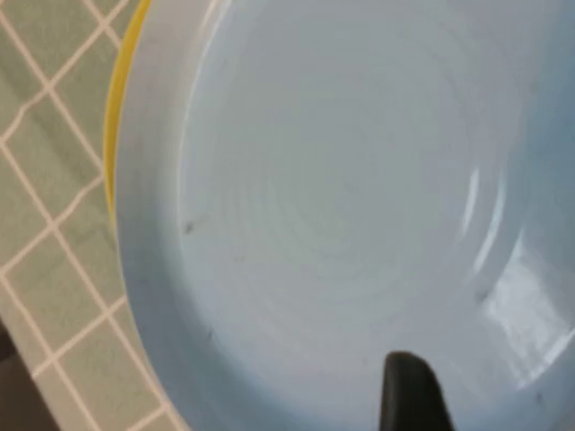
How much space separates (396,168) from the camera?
210 mm

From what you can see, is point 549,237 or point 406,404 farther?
point 549,237

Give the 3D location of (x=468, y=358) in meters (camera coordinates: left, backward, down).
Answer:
(-0.056, -0.204, 0.044)

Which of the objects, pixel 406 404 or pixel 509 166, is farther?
pixel 509 166

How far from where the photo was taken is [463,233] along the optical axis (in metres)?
0.203

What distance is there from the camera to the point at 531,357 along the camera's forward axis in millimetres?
197

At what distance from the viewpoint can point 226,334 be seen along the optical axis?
23.9 centimetres

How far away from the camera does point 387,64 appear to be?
0.208 metres

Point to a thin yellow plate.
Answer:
(115, 106)

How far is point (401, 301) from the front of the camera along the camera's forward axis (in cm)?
21.2

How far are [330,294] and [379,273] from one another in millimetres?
19

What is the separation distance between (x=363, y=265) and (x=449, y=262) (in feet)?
0.090

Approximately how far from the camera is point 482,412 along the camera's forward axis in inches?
8.11

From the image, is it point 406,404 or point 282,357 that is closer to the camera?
point 406,404

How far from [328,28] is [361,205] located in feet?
0.193

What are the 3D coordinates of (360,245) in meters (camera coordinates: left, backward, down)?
(-0.024, -0.216, 0.010)

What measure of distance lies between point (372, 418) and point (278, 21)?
13.7 cm

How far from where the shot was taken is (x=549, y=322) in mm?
194
